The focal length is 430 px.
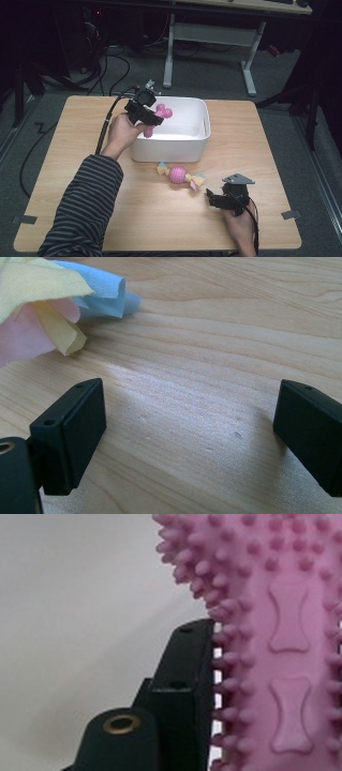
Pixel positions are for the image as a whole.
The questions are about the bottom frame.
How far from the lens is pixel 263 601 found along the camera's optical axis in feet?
0.285

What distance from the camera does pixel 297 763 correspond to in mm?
77

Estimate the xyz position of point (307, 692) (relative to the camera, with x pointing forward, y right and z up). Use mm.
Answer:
(81, 27, -10)

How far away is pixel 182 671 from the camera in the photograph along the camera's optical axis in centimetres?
8.0

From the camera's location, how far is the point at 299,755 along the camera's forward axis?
7.7 cm

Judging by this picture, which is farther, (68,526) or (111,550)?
(111,550)

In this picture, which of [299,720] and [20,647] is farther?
[20,647]

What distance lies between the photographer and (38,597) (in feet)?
0.666

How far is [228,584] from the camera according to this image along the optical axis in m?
0.091

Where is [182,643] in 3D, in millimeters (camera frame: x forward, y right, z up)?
(91, 3, 0)

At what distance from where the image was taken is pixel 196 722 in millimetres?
75

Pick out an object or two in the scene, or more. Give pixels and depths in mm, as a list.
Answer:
- pink spiky bone (285,680): 82 mm

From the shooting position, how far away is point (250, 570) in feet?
0.286

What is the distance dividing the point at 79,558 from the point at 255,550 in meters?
0.131

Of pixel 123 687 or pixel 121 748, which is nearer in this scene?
pixel 121 748

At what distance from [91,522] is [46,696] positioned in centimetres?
10.4

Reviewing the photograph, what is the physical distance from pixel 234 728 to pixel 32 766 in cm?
17.0
